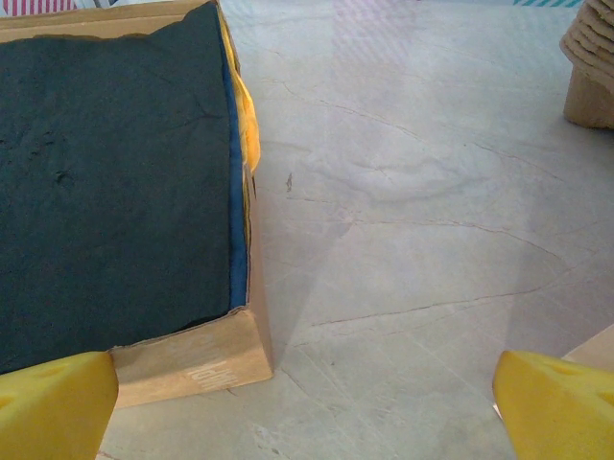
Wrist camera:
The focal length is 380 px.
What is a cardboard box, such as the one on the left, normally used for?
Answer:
Storing or transporting items
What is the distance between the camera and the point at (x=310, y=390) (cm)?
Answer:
13.8 cm
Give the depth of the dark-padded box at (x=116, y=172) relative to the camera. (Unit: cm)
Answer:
15.0 cm
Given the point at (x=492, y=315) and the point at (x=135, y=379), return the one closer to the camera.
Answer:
The point at (x=135, y=379)
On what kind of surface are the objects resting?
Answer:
The objects rest on a smooth, pale grey surface with a veined, marble-like pattern.
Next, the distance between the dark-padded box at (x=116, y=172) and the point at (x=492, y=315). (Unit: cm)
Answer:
16.3 cm
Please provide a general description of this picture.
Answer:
An open cardboard box holding layers of dark, blue and yellow sheet-like material stands on a grey veined surface, with a stack of brown moulded items at the upper right and two yellow gripper fingers in the lower corners.
